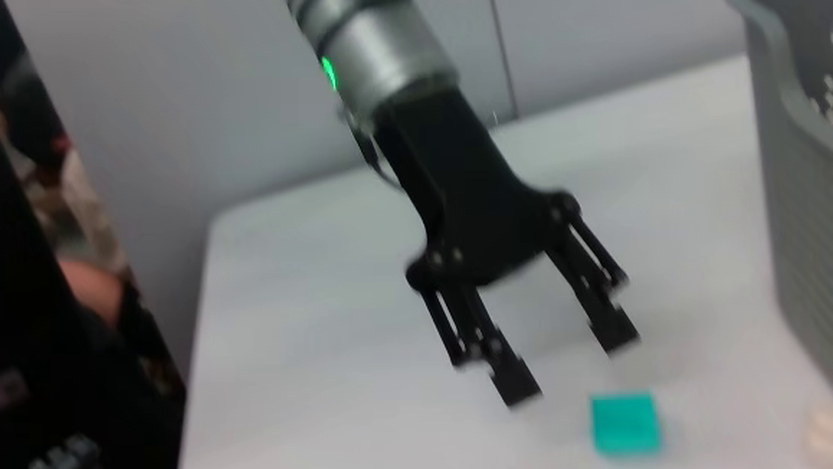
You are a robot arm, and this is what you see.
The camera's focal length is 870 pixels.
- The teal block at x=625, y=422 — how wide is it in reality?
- Around 3.3 cm.
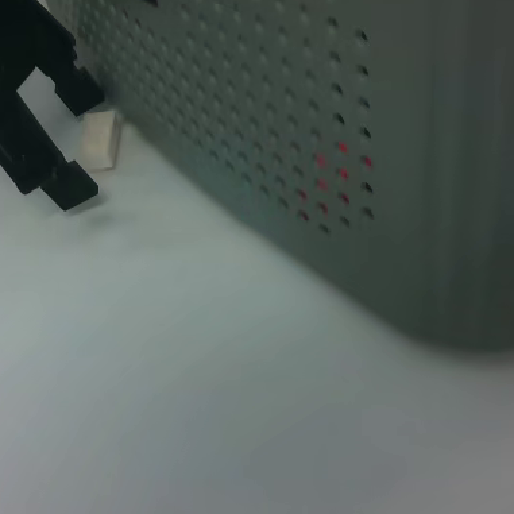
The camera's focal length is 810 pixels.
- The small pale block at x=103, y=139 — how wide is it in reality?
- Around 1.9 cm.
